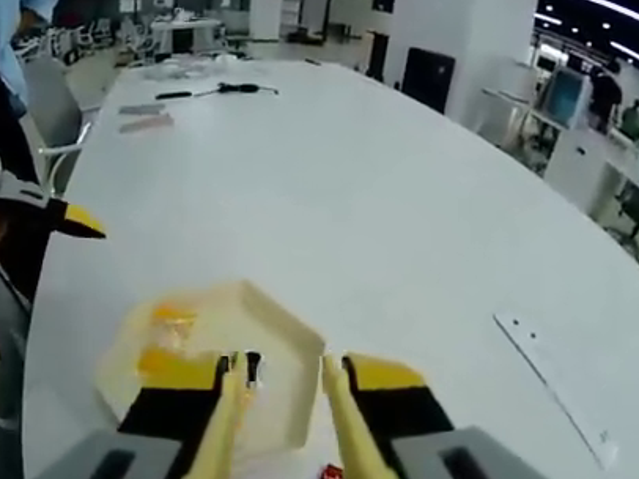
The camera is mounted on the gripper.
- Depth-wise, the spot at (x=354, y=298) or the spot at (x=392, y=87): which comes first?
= spot at (x=354, y=298)
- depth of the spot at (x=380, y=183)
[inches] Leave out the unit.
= 25.3
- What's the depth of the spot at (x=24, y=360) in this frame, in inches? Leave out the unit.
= 9.8
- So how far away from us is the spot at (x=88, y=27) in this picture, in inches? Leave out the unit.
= 161.1
